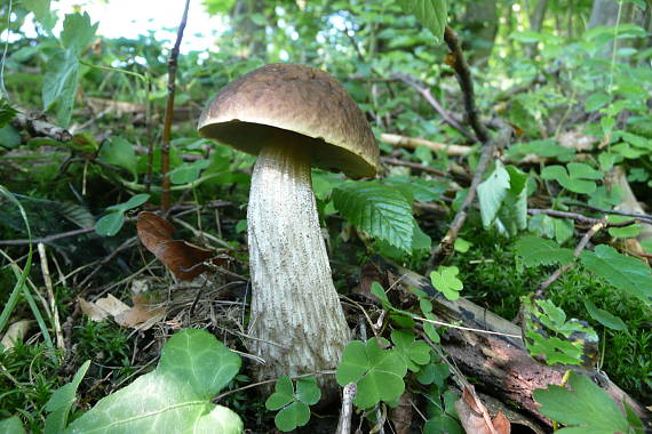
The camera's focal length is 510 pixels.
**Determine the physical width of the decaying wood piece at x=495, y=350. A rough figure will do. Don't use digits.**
Four centimetres.

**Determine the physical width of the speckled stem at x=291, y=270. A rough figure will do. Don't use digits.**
Four centimetres.

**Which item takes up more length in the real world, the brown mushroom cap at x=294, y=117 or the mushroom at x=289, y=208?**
The mushroom.

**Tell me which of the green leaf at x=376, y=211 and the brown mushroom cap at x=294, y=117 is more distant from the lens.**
The green leaf.

